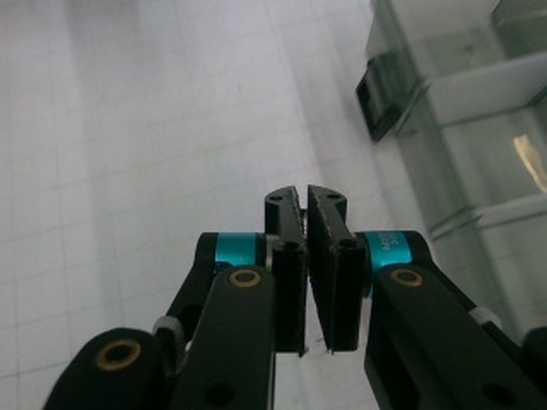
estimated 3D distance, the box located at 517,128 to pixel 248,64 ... 12.9 centimetres.
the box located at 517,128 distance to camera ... 16.9 centimetres.
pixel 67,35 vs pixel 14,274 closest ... Pixel 14,274.
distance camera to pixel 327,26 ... 19.1 centimetres.
